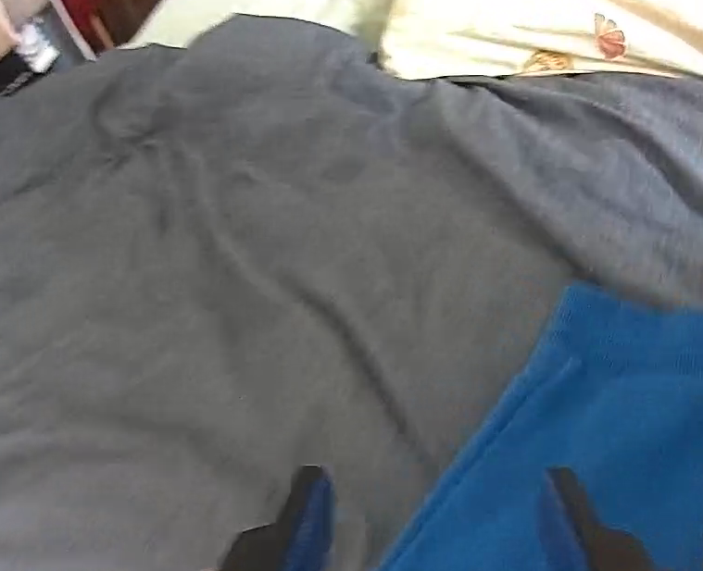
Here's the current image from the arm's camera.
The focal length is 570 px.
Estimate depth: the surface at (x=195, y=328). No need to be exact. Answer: approximately 38 cm
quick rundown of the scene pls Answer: The view is mostly a wrinkled fabric spread out like bedding, with a second piece of fabric lying on it at the lower right. A butterfly-print fabric, possibly a pillow, is at the top, and two gripper fingers poke in from the bottom.
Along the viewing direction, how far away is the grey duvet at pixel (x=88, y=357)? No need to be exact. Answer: approximately 41 cm
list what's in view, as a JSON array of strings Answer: ["grey fabric", "blue fabric with ribbed edge", "cream fabric with butterfly print", "gripper fingers"]
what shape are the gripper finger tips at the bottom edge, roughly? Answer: They're narrow, slanted wedges with blunt tops.
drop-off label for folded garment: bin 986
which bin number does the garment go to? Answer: It goes to bin 986.
